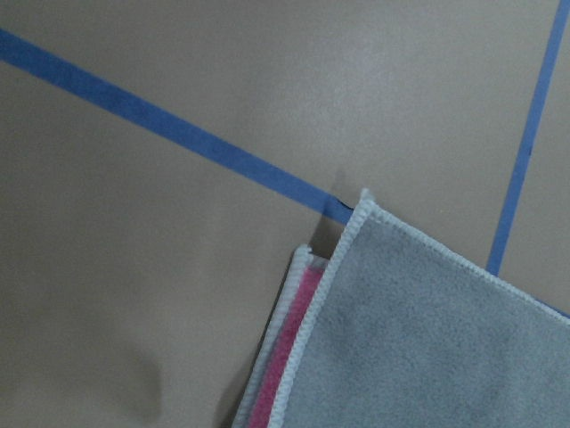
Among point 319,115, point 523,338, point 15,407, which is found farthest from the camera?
point 523,338

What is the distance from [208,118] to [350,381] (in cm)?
13.3

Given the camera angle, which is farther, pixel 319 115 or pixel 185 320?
pixel 319 115

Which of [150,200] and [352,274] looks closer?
[150,200]

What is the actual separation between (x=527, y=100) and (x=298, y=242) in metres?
0.17

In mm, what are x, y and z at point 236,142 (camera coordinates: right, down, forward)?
(-21, -31, 175)

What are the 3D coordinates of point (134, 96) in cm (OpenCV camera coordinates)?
(-5.8, -4.6, 16.0)

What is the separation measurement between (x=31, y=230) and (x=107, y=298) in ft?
0.12

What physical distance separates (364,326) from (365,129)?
93 mm

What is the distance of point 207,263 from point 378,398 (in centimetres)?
10.4

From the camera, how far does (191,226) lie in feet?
0.55

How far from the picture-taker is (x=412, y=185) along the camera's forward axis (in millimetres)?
209

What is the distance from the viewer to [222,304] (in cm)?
17.2

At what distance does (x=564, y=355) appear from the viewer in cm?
24.9

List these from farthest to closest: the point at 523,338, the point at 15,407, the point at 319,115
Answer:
the point at 523,338 → the point at 319,115 → the point at 15,407

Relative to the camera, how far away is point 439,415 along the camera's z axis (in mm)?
209

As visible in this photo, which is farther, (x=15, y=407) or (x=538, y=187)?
(x=538, y=187)

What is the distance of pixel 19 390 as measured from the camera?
0.476 ft

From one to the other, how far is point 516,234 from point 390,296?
95 millimetres

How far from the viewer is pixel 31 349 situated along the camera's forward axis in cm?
14.7

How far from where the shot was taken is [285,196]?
183 millimetres

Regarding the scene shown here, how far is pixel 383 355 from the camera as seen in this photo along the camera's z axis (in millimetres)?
195

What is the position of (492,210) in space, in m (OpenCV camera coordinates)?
(0.115, -0.003, 0.229)
